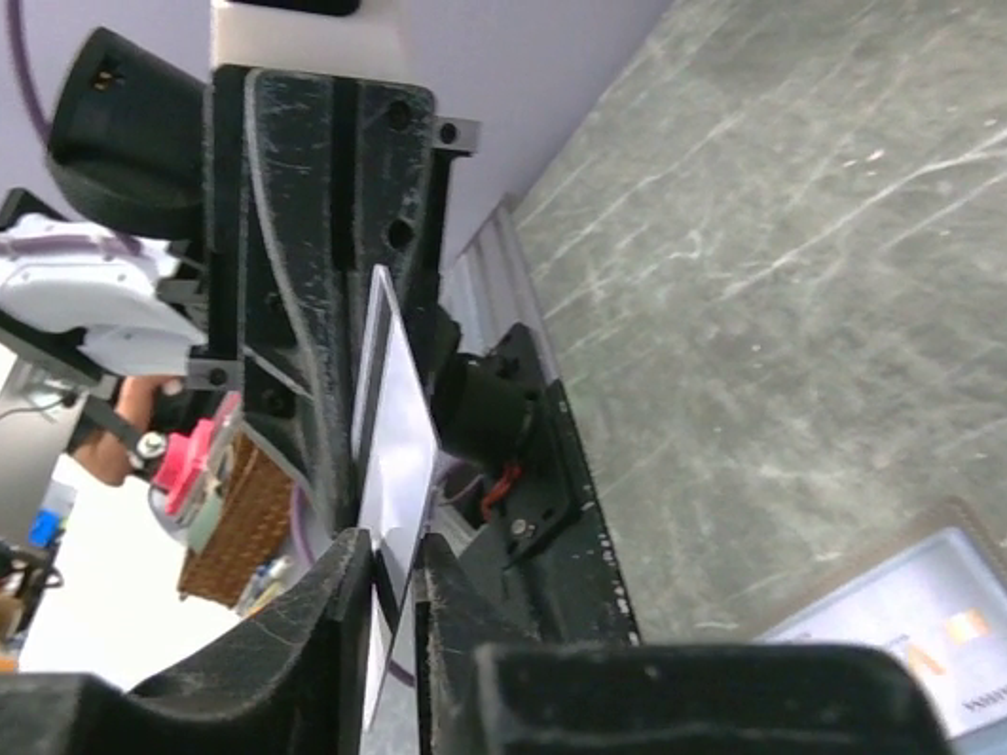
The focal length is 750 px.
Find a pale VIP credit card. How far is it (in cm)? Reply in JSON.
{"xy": [932, 602], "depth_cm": 24.4}
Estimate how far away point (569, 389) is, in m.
0.499
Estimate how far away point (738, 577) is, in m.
0.326
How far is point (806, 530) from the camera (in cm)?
30.6
